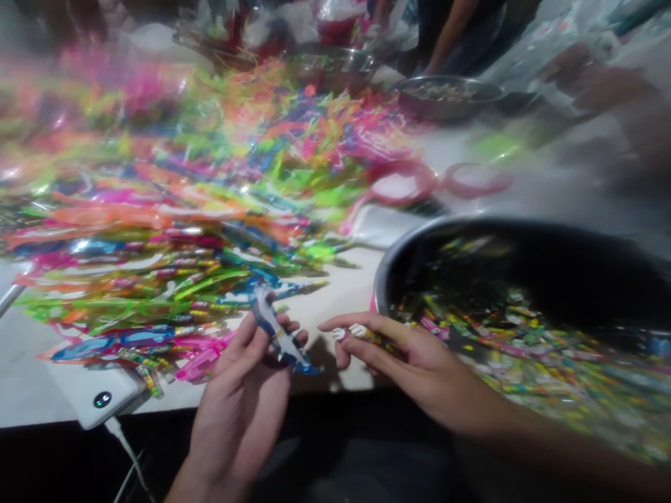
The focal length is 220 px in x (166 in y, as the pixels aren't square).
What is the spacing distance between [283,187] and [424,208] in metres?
0.320

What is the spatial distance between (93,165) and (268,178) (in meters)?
0.497

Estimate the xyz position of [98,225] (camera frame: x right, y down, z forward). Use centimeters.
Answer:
(-30.3, -4.5, 22.9)

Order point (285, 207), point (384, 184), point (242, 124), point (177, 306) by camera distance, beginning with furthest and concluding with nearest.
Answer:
point (242, 124), point (384, 184), point (285, 207), point (177, 306)

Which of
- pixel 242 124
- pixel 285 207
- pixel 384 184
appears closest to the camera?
pixel 285 207

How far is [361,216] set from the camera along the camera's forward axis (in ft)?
1.560

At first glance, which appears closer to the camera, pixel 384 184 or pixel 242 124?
pixel 384 184

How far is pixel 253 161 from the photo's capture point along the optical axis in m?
0.551

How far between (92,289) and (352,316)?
324 millimetres

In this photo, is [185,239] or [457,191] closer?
[185,239]

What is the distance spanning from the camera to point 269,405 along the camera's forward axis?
17.9 centimetres

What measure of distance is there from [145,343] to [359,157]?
0.624 m

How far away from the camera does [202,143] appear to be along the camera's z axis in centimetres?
54.8

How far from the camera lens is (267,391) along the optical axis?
184 millimetres

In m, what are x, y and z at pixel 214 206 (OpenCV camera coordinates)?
(-0.193, -0.096, 0.325)

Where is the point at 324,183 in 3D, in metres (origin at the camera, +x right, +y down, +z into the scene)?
(-0.027, -0.210, 0.523)

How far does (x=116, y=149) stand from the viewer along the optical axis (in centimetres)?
52.8

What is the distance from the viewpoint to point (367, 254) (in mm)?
450

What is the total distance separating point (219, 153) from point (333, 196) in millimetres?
357

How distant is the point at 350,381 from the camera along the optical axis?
30.8 cm

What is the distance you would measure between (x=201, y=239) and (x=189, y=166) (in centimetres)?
38.7

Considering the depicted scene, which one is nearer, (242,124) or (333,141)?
(333,141)

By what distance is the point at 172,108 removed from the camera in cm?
63.6
